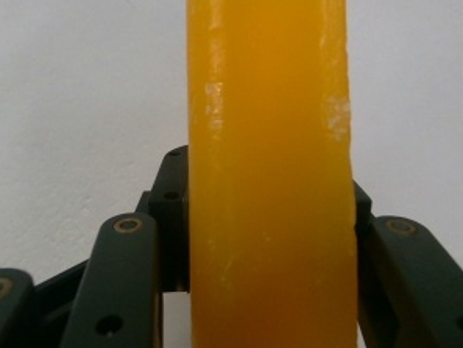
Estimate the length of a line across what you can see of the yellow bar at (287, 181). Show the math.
True span ~ 3.5 cm
Edges: (189, 183), (351, 181)
Span in pixels = sqrt((351 - 189)**2 + (183 - 181)**2) = 162 px
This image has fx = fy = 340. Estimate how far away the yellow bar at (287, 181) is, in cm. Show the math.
Depth = focal length * true span / span in pixels = 340 * 3.5 / 162 = 7.3 cm
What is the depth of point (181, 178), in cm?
9.3
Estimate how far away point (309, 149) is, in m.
0.072
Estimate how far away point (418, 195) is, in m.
0.156
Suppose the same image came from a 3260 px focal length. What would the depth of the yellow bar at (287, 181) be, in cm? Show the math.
Depth = focal length * true span / span in pixels = 3260 * 3.5 / 162 = 70.4 cm
